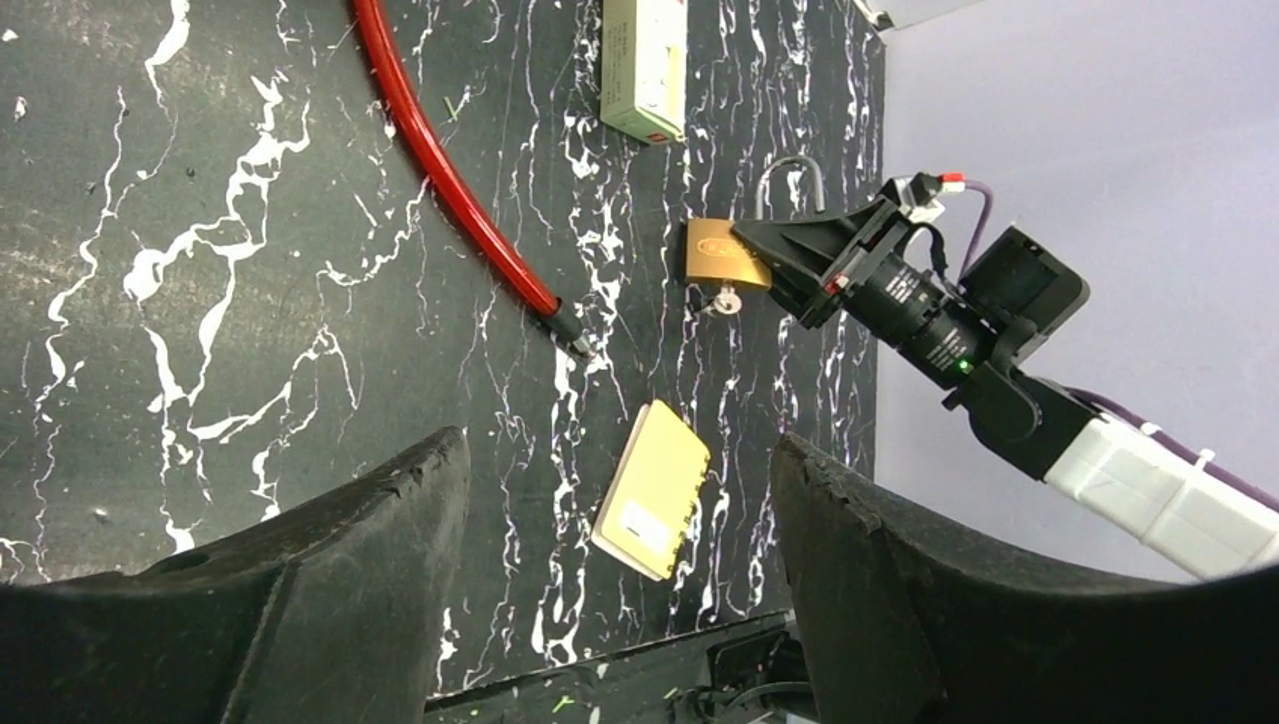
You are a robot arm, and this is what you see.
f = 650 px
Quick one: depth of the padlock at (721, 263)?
19.6 inches

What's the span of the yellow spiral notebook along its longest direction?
4.3 inches

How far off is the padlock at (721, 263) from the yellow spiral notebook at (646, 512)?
7.7 inches

